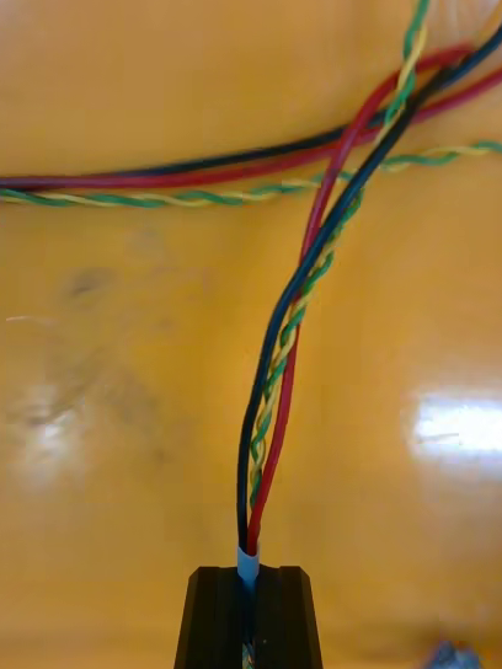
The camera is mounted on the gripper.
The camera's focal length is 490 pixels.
point 342,499 further from lens than point 31,282 yes
Based on this photo, what's the distance between point 478,364 and point 117,589? approximately 11.3 cm
Out of point 80,105 and point 117,589, which is closer in? point 80,105
What is the depth value of point 448,201? approximately 8.7 cm
Find out if point 145,296 is farther than 6 cm from the camera yes
